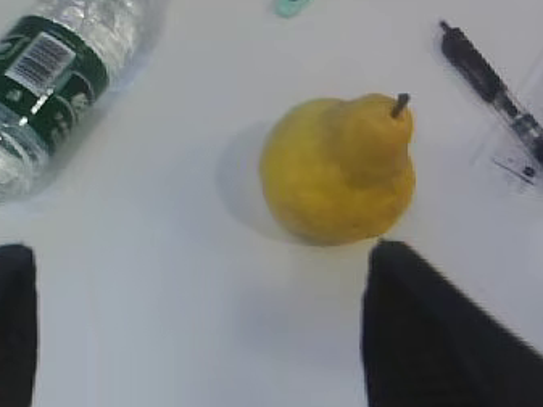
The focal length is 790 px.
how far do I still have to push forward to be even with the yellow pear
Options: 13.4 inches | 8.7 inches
8.7 inches
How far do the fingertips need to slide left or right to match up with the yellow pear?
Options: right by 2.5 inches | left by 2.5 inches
right by 2.5 inches
